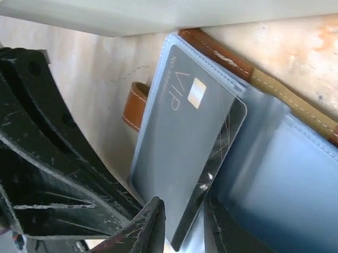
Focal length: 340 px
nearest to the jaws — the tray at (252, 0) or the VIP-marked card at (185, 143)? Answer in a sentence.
It would be the VIP-marked card.
